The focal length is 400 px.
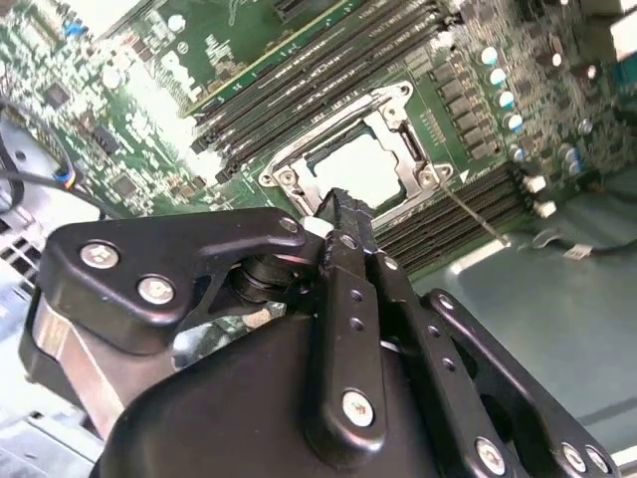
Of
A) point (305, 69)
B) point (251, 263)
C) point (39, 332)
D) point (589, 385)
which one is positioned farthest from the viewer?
point (305, 69)

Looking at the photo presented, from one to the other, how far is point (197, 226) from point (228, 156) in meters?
0.143

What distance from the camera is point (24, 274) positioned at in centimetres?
24.7

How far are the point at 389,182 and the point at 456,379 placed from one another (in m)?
0.170

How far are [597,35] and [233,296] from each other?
217 millimetres

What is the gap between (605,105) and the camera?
22.6cm

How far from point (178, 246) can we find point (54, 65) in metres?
0.190

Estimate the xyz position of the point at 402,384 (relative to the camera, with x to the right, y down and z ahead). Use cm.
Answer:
(1.8, 3.1, 8.2)

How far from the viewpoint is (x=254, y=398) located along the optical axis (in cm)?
6.4

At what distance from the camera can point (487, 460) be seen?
64 millimetres

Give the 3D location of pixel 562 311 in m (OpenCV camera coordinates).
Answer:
(0.128, 0.038, 0.203)

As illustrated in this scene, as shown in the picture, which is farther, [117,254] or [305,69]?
[305,69]

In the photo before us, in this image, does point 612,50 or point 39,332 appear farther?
point 612,50

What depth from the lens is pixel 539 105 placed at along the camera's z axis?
0.738 ft

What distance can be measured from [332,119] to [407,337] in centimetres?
15.9

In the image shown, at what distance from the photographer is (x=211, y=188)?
24.2 centimetres

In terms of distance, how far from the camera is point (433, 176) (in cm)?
23.8

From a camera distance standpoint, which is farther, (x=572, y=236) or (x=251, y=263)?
(x=572, y=236)

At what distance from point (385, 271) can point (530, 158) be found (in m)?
0.174

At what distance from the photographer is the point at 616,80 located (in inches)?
8.60

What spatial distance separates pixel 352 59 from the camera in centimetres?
20.8

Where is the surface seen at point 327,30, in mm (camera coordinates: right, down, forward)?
(6, -105, 200)

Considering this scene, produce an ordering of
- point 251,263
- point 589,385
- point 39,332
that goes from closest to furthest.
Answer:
point 39,332
point 251,263
point 589,385
